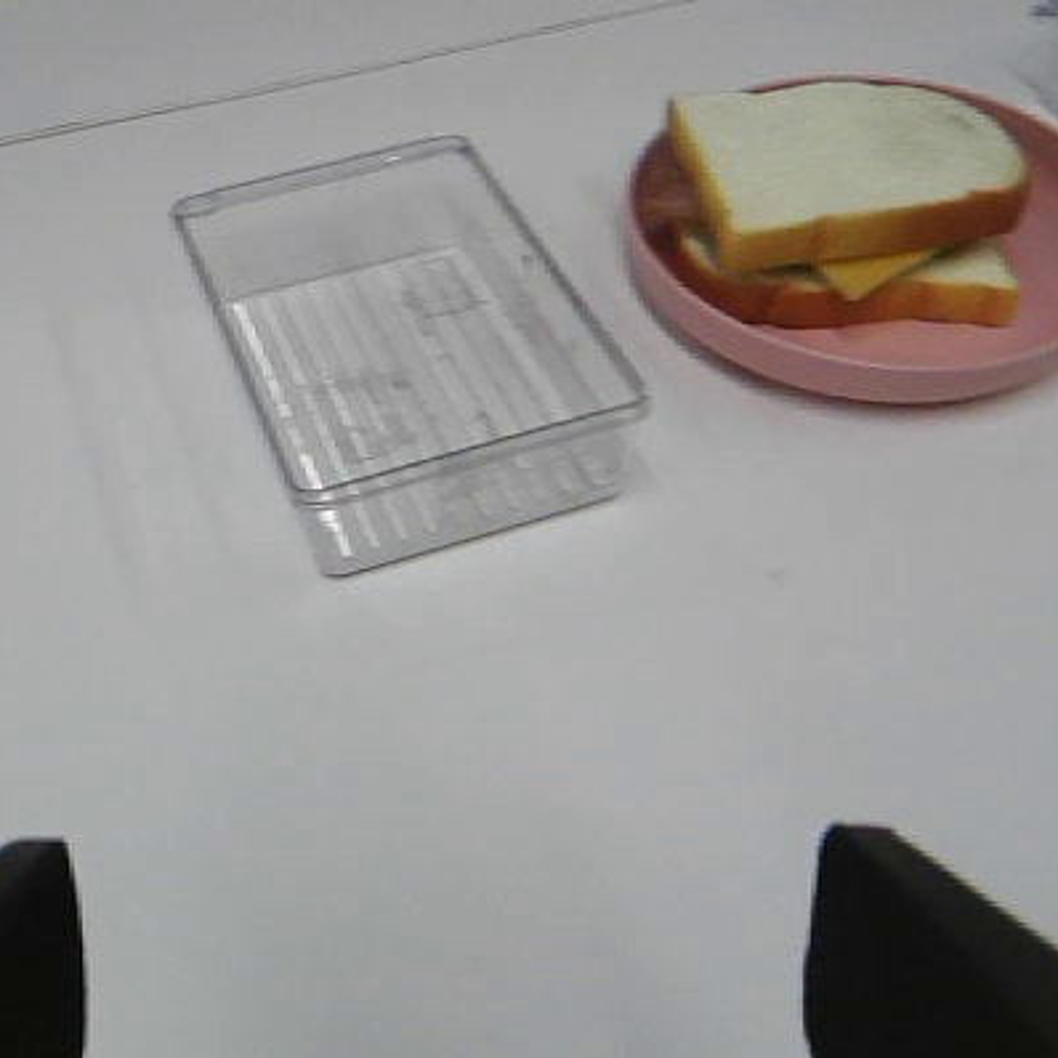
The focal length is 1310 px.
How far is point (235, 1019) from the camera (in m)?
0.369
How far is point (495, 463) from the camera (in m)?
0.461
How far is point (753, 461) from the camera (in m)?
0.507
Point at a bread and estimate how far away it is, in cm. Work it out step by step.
Pixel: (825, 171)
Endpoints: (696, 186), (1015, 143)
Size in pixels = √((1015 − 696)² + (186 − 143)²) = 322 px
True size ≈ 13.4 cm
Distance from the camera = focal length × true size ÷ size in pixels = 1310 × 13.4 ÷ 322 = 54.5 cm
